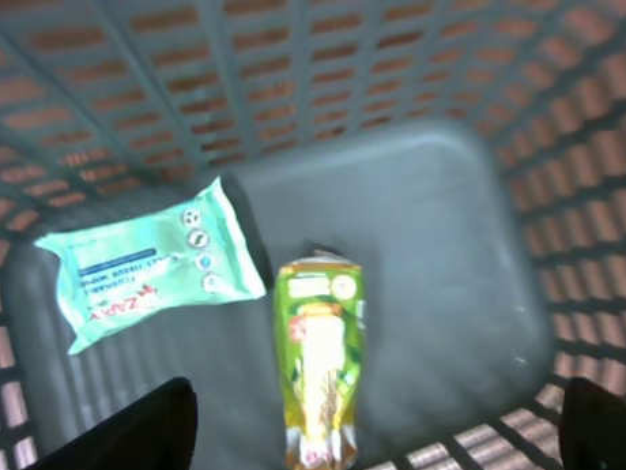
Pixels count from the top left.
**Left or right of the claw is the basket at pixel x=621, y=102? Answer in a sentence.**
With the gripper as reference, the basket sits to the right.

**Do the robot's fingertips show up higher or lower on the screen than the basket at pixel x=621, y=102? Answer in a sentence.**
The robot's fingertips are lower in the photo.

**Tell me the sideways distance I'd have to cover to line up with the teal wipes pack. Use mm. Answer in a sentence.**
Relative to the jaws, the side-to-side position of the teal wipes pack is 145 millimetres left.

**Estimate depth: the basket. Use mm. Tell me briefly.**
Measured from the camera, the basket is 230 millimetres away.

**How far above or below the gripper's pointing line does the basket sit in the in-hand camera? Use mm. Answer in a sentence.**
In tool coordinates, the vertical delta from the gripper's pointing axis to the basket is 39 millimetres up.

